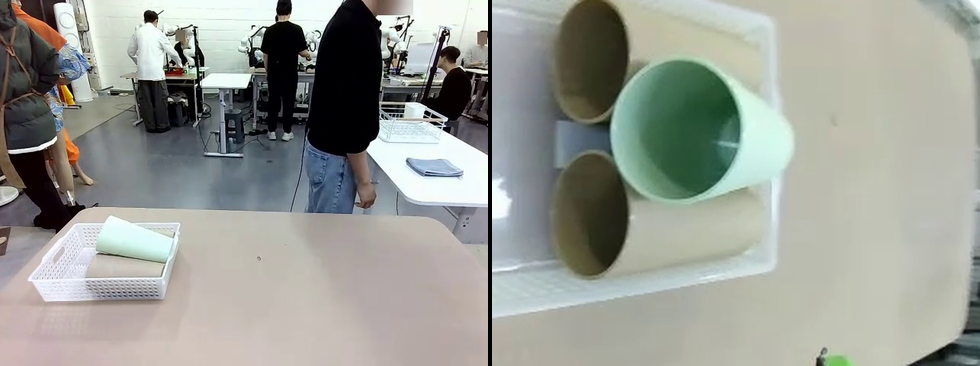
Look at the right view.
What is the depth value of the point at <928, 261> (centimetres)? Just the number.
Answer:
92.1
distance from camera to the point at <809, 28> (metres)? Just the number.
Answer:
0.645
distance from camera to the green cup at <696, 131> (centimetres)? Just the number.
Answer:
37.7
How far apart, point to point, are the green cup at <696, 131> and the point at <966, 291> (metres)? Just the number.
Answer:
0.901
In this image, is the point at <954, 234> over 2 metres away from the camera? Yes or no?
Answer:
no
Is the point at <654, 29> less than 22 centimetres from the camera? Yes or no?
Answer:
no
